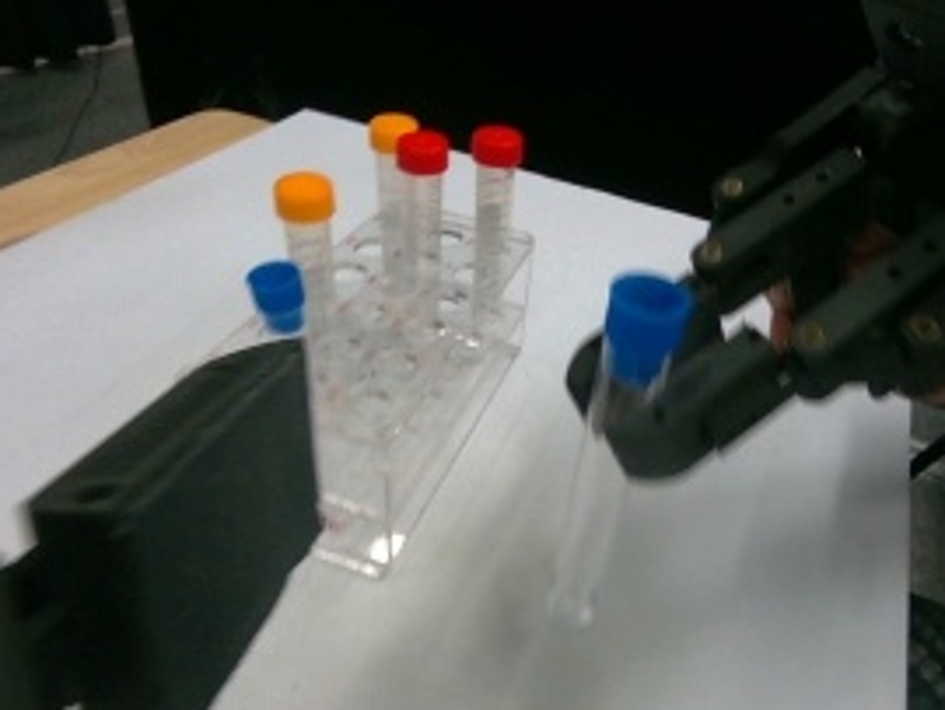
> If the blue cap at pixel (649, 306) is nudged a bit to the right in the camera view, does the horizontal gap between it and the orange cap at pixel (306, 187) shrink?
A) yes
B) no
B)
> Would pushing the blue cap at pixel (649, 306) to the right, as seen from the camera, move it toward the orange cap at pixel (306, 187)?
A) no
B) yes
A)
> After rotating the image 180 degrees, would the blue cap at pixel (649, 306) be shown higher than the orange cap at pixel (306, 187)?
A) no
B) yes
B)
